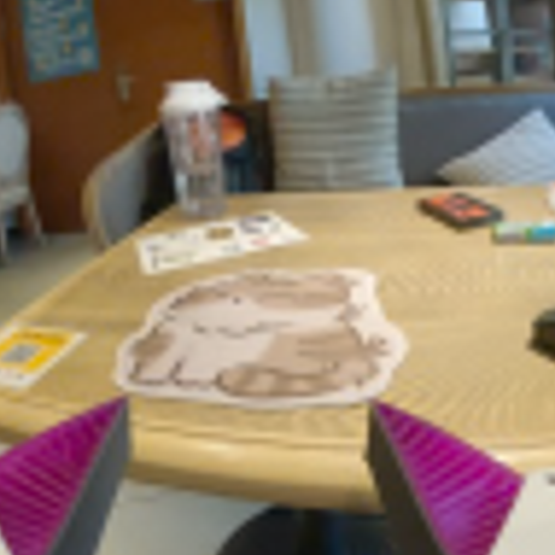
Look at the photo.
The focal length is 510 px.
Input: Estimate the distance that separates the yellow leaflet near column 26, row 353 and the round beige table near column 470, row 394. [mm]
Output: Estimated: 393 millimetres.
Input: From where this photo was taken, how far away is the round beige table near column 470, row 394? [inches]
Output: About 13.3 inches.
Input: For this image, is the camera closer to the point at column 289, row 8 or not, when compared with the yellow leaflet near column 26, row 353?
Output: No
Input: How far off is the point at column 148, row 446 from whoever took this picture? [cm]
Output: The point at column 148, row 446 sits about 32.6 centimetres away.
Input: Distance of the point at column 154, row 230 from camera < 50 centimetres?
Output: No
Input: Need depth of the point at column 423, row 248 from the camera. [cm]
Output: The depth is 60.2 centimetres.
